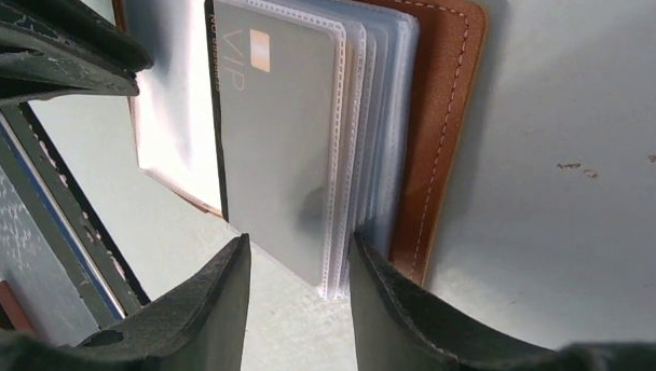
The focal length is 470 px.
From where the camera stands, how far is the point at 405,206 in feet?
0.46

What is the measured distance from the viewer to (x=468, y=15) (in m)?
0.11

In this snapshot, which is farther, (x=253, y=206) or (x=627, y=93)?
(x=253, y=206)

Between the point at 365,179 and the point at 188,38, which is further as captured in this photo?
the point at 188,38

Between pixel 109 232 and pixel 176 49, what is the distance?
0.19 meters

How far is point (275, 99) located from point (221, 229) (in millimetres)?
100

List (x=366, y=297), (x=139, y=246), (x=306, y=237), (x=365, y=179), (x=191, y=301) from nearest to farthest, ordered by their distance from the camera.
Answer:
(x=191, y=301)
(x=366, y=297)
(x=365, y=179)
(x=306, y=237)
(x=139, y=246)

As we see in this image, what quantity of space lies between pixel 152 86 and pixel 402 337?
0.549ft

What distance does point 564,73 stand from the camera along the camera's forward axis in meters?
0.10

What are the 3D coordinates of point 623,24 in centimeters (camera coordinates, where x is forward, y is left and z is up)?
(9.3, -5.7, 3.1)

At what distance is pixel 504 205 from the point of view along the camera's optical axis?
0.12m

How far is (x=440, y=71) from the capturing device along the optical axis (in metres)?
0.12

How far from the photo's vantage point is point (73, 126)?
283 mm

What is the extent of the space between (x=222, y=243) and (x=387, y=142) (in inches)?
4.81

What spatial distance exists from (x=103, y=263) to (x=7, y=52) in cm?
21.6

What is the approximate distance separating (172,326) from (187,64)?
12.6 cm

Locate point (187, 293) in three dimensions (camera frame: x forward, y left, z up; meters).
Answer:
(0.094, 0.029, -0.022)

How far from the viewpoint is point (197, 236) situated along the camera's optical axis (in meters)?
0.23

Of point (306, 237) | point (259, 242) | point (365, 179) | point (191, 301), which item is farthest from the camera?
point (259, 242)

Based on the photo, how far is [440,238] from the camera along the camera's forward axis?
14.0cm

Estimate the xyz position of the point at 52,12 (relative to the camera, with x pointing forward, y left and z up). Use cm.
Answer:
(16.6, 10.2, 6.4)

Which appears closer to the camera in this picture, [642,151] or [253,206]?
[642,151]

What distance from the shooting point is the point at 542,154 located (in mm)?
112
